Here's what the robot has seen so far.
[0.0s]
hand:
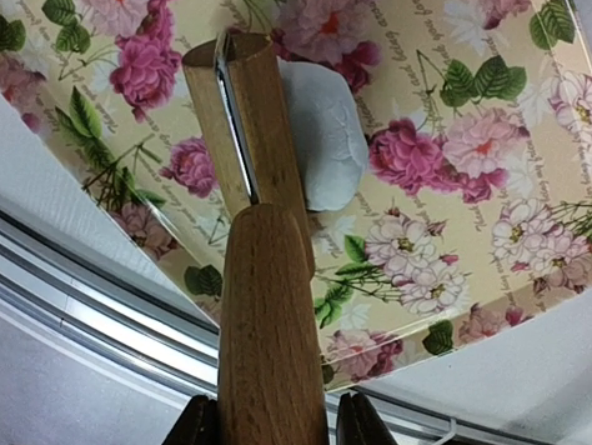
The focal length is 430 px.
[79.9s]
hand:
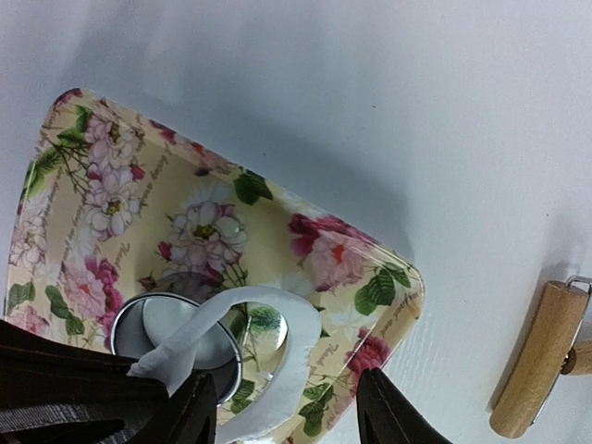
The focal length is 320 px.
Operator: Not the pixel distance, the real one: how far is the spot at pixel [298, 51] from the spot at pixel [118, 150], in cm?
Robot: 10.1 cm
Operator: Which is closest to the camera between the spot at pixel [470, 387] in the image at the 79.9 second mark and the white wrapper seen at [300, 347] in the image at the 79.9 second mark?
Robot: the white wrapper seen at [300, 347] in the image at the 79.9 second mark
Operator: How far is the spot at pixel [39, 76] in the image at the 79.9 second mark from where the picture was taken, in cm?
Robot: 13.8 cm
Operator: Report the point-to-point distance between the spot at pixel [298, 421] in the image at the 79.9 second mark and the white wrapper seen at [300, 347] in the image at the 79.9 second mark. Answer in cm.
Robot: 6.7 cm
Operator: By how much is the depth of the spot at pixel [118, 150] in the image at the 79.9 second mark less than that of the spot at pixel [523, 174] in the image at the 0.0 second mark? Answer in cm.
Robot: 3.2 cm
